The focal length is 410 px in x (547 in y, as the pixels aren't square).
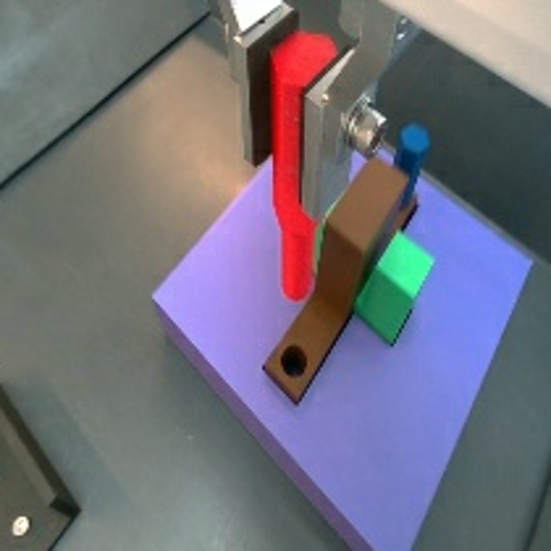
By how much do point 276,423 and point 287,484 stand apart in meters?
0.06

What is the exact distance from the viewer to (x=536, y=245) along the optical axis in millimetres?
419

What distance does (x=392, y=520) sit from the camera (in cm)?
27.1

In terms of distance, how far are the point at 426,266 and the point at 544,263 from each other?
0.22 metres

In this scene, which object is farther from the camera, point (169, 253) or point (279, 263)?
point (169, 253)

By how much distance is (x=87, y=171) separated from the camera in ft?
1.46

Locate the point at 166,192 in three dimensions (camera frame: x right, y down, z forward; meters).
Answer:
(-0.117, -0.067, 0.438)

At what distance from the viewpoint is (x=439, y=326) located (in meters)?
0.33

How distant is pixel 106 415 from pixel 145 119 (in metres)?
0.27

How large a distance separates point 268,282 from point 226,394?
75 millimetres

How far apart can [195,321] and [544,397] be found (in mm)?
307

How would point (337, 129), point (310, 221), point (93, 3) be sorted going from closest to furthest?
1. point (337, 129)
2. point (310, 221)
3. point (93, 3)

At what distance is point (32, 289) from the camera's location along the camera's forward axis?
388 millimetres

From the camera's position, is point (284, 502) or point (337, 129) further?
point (284, 502)

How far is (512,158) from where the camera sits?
1.298ft

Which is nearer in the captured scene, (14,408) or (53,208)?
(14,408)

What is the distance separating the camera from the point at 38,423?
34.0 centimetres

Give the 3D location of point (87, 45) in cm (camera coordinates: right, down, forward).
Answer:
(-22.3, -20.5, 47.2)

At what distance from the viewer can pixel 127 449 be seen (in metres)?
0.33

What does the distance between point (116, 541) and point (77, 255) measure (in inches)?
8.08

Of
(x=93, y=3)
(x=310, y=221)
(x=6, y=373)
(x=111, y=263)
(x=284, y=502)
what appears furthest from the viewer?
(x=93, y=3)

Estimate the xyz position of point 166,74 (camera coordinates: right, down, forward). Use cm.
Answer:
(-13.9, -19.2, 51.2)

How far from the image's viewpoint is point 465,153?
1.396 ft
